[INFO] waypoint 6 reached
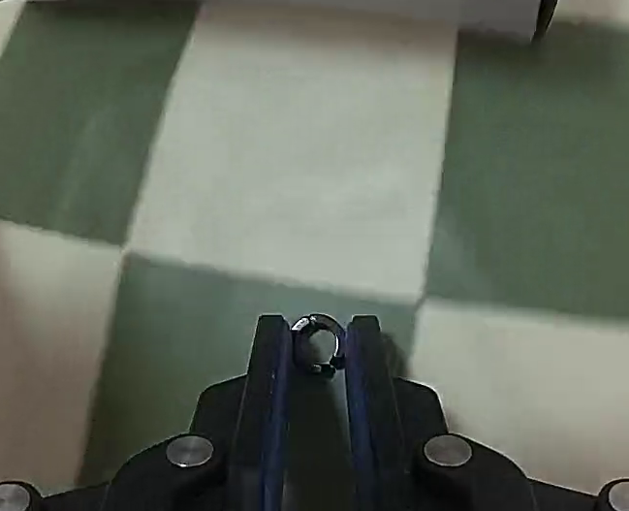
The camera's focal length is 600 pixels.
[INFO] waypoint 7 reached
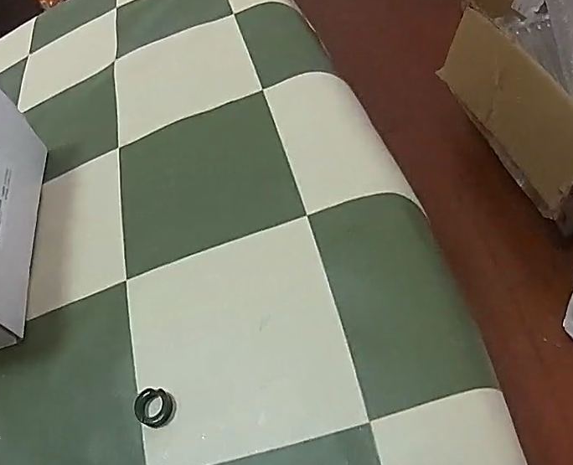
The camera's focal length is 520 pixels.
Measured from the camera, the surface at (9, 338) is 7.7 inches away.
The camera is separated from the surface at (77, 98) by 11.3 inches.
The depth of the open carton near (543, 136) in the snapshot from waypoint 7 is 22.3 inches.
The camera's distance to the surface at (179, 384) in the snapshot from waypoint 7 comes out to 6.7 inches.
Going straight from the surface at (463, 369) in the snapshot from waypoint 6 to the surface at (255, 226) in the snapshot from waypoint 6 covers 2.4 inches.
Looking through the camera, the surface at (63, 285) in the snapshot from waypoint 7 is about 8.3 inches away.
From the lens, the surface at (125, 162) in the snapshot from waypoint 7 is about 9.5 inches away.
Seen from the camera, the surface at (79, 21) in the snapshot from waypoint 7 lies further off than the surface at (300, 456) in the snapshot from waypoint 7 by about 8.1 inches.
